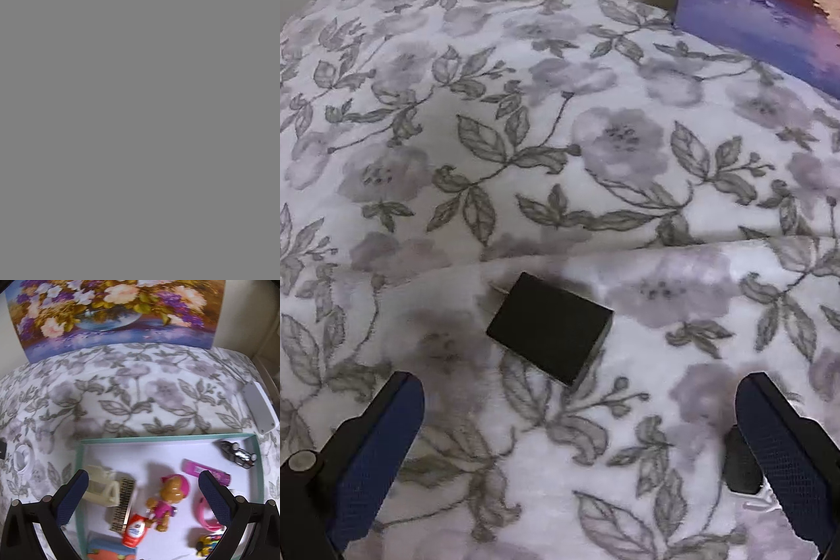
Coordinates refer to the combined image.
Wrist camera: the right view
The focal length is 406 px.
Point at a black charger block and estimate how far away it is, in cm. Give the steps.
Location: (551, 336)
Endpoints: (503, 301), (598, 353)
Size in the image = sqrt((598 - 503)^2 + (353 - 301)^2) = 108 px
Physical size ≈ 5.4 cm
Distance from the camera = focal length * physical size / size in the image = 406 * 5.4 / 108 = 20.3 cm
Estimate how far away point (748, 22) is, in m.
0.292
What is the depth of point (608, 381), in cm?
20.7
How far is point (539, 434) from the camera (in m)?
0.195
